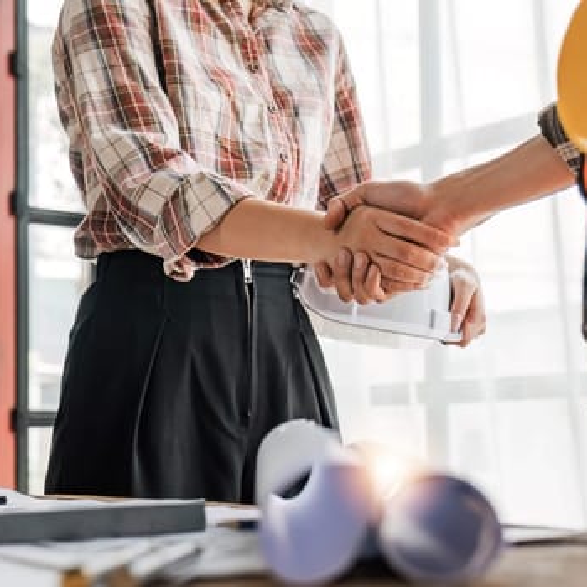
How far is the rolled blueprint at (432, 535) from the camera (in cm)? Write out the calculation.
Edge pixels: (378, 528), (502, 528)
True size ≈ 4.6 cm
Size in pixels = 502 - 378 = 124 px
Focal length ≈ 1100 px
Depth = focal length · true size / size in pixels = 1100 · 4.6 / 124 = 40.8 cm
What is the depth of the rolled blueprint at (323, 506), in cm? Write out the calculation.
Edge pixels: (313, 421), (313, 585)
True size ≈ 6.1 cm
Size in pixels = 585 - 421 = 164 px
Depth = focal length · true size / size in pixels = 1100 · 6.1 / 164 = 40.9 cm
